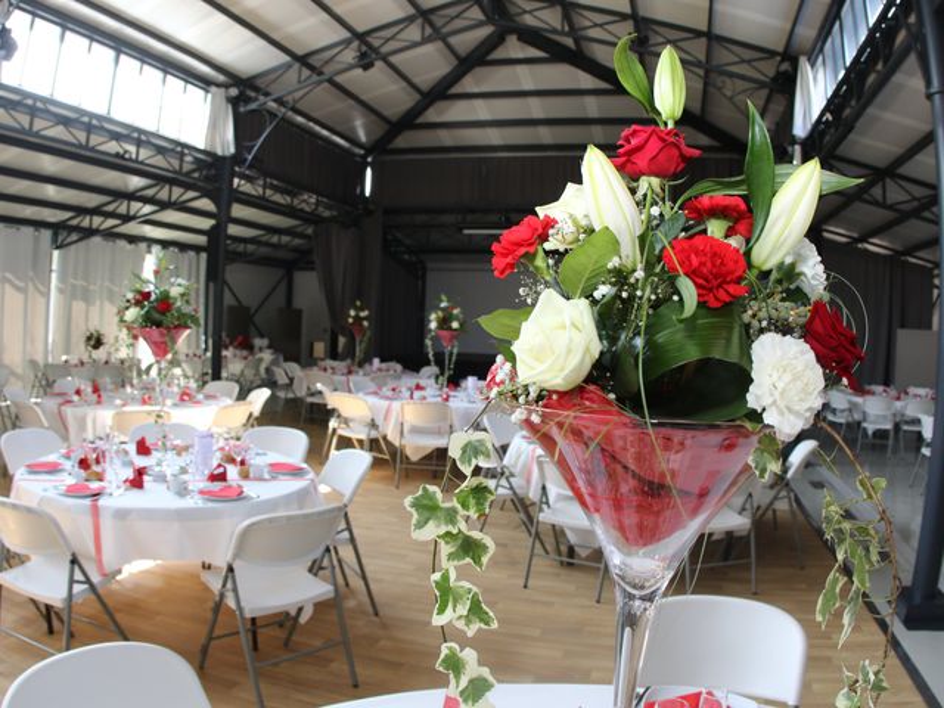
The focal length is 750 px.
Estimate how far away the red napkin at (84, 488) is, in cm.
337.4
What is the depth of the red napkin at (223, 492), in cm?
342.8
